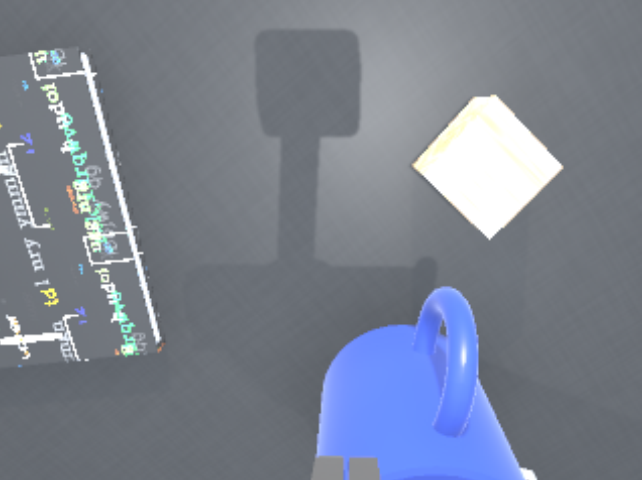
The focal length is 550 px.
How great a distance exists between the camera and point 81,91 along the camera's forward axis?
0.23 m

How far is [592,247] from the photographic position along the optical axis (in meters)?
0.25

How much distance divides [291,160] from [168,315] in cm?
9.5

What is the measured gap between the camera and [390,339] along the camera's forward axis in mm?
244

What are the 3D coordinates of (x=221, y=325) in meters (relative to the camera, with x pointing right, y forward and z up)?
(-0.048, 0.265, -0.042)

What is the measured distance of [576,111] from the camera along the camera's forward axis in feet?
0.77

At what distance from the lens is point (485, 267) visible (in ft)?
0.83

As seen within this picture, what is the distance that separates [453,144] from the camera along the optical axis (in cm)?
20.6

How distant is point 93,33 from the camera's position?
240 millimetres

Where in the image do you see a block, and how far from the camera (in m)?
[487,164], 0.206 m

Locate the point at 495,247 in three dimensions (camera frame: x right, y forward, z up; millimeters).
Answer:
(80, 250, -4)

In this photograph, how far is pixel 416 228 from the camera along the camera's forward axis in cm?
25.0
